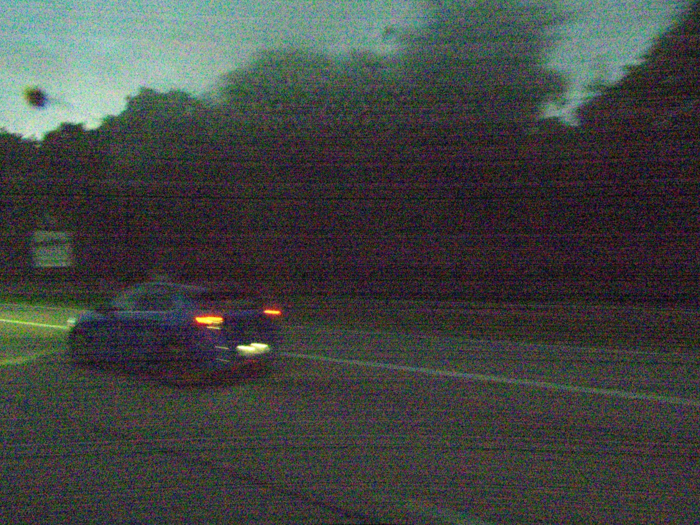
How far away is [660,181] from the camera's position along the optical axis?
26587 mm

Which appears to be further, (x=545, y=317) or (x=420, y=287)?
(x=420, y=287)

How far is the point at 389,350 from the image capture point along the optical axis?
870cm

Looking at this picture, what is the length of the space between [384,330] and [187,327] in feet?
22.4

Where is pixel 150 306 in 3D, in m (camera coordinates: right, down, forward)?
(-2.96, 0.63, 6.46)

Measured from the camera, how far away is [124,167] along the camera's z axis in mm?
31958

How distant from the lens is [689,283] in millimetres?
22813

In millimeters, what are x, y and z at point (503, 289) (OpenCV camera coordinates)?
(9130, 1555, 25272)

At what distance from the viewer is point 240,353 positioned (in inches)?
208

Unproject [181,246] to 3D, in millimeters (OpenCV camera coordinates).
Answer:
(-12101, -1051, 31325)

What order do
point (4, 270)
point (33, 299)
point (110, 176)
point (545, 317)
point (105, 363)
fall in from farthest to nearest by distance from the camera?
1. point (4, 270)
2. point (110, 176)
3. point (33, 299)
4. point (545, 317)
5. point (105, 363)

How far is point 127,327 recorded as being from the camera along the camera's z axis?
21.5ft

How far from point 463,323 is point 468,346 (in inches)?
79.7

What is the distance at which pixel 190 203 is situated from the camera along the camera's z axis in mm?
32224

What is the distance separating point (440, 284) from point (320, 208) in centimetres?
759

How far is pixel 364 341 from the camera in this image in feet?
32.6

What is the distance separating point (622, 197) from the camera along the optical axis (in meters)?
29.8

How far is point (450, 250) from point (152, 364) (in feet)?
48.7

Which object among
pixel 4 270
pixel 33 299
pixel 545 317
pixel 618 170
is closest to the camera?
pixel 545 317

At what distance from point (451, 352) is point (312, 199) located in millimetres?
16066

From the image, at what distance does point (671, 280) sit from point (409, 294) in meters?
18.6

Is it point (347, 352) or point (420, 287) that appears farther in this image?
point (420, 287)
